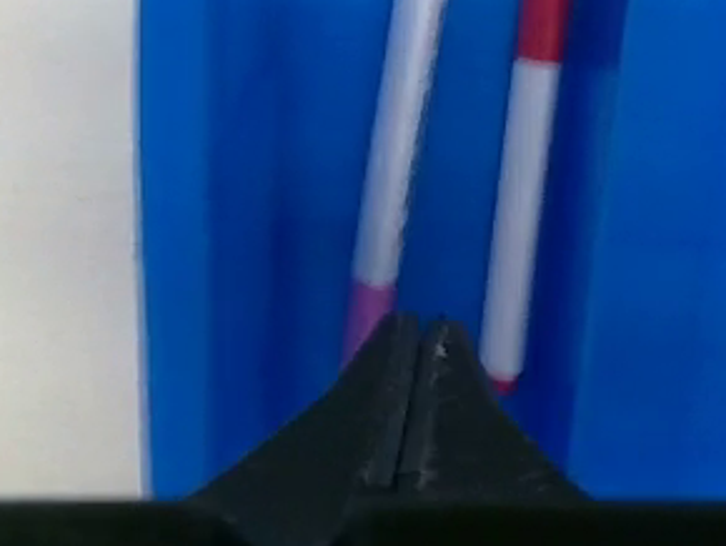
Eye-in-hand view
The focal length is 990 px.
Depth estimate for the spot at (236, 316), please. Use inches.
8.9 in
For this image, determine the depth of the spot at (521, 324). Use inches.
10.5 in
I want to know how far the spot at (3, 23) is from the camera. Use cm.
25.8 cm
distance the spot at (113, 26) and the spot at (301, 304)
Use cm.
8.9 cm
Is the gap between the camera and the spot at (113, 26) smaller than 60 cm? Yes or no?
Yes
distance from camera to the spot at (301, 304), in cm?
27.8 cm
